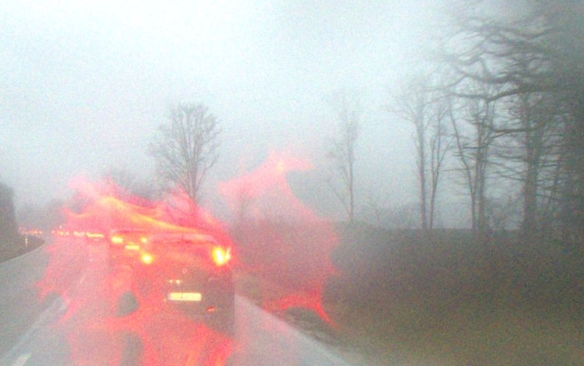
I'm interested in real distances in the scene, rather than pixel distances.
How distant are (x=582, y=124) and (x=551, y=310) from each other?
626cm

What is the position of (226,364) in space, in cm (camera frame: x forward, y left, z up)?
(1852, 99, -261)

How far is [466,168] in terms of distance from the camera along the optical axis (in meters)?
29.2

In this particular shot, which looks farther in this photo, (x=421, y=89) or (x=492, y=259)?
(x=421, y=89)

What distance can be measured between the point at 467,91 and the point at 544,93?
108 inches

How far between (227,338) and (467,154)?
1130 cm

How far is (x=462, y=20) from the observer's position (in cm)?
2659

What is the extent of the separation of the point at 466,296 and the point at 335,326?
9.71 metres

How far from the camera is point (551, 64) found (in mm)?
24811

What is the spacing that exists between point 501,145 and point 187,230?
1032cm

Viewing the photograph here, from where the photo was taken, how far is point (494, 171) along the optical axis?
90.2 feet

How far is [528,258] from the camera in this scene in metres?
26.7

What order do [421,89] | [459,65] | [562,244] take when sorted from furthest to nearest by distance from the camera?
[421,89] > [459,65] > [562,244]

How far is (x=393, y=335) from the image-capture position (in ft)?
57.6

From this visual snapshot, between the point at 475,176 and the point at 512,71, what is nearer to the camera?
the point at 512,71

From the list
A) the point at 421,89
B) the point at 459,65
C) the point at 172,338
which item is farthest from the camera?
the point at 421,89

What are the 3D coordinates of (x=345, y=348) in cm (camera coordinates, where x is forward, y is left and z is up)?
(1638, -70, -209)

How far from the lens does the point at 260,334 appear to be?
18.5m

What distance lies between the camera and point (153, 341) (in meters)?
18.4

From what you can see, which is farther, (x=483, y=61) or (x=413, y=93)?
(x=413, y=93)

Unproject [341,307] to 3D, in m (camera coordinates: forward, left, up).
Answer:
(24.42, -0.96, -2.34)

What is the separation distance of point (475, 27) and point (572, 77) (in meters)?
4.73

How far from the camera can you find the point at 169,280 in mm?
18558
